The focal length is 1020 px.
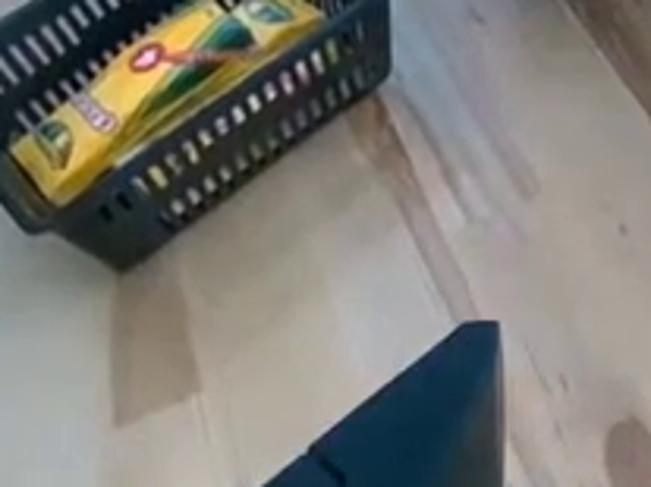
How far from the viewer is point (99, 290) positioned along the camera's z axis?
0.404 meters

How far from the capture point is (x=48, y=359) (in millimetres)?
392

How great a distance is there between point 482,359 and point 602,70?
1.045 ft

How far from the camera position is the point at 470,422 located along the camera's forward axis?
81mm

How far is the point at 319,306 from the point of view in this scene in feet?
1.202

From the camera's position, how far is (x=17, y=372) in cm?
39.3

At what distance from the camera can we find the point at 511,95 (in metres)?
0.395

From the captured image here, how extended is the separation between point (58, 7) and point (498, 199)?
0.605 ft

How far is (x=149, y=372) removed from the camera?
14.71 inches

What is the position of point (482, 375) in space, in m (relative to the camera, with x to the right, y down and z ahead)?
(0.014, 0.011, 0.089)

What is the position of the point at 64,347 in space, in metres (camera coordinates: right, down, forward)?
(-0.088, 0.036, 0.393)

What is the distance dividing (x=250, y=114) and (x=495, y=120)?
91 millimetres

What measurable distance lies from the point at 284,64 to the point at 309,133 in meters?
0.046

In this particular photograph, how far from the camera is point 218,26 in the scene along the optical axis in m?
0.410

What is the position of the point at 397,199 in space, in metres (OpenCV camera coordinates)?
(0.028, -0.017, 0.382)

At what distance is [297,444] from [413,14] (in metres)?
0.197

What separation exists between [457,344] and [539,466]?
8.68 inches

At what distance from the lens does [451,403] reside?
83mm
